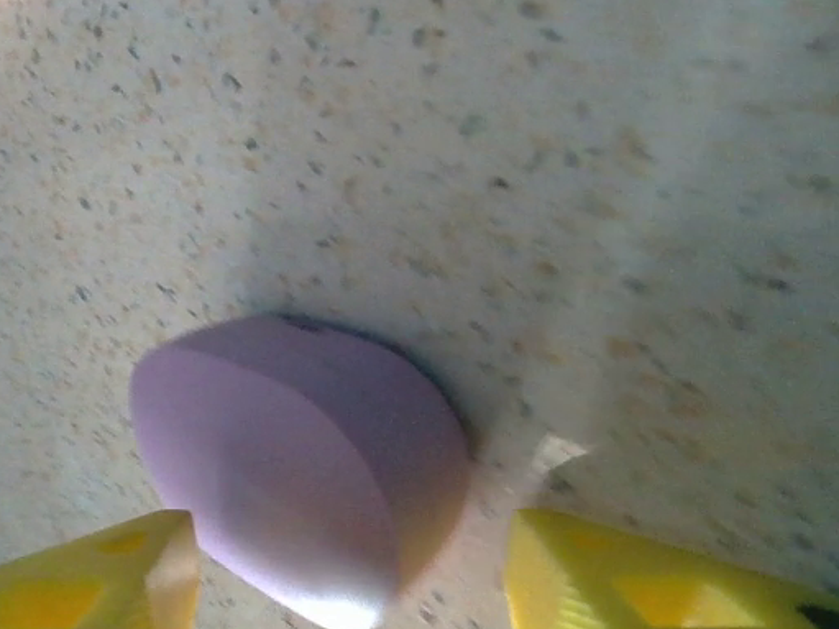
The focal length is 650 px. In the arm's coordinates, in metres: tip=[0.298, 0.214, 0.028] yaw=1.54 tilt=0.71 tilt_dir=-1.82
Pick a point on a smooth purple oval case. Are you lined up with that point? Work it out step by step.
Smooth purple oval case: at (312, 450)
Where the gripper would land, going straight down: (351, 544)
Error right in the picture ≈ -0.003 m
Error up in the picture ≈ 0.015 m
Picture right, in the arm's axes = (cos(yaw), sin(yaw)) = (cos(1.54), sin(1.54)) = (0.031, 1.000)
Picture up, in the arm's axes = (-sin(yaw), cos(yaw)) = (-1.000, 0.031)
Move = error right · picture right + error up · picture up = -0.003 · (0.031, 1.000) + 0.015 · (-1.000, 0.031) = (-0.015, -0.003) m
Target = tip + move = (0.298, 0.214) + (-0.015, -0.003) = (0.283, 0.211) m
Distance to move = √((-0.015)² + (-0.003)²) = 0.015 m
Lined up (within 0.02 m)? 0.015 < 0.02, so yes
